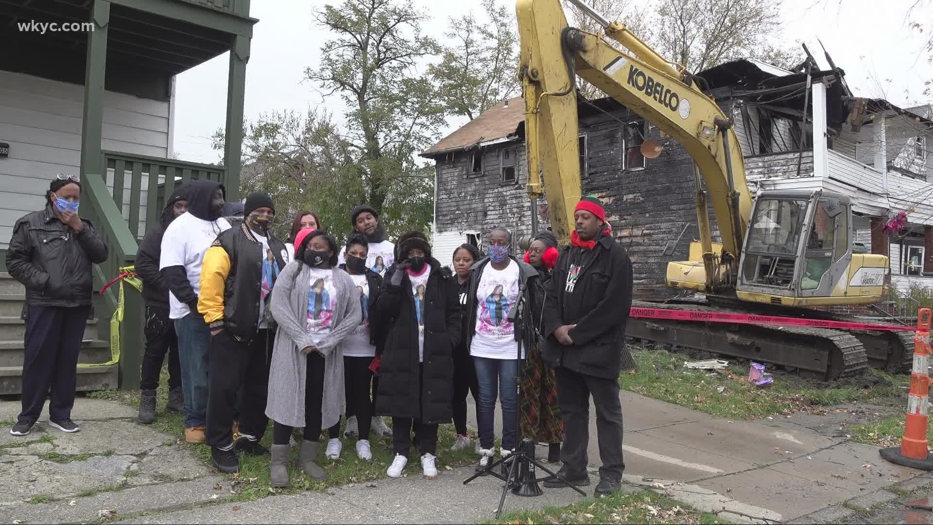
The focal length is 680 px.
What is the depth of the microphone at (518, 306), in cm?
486.7
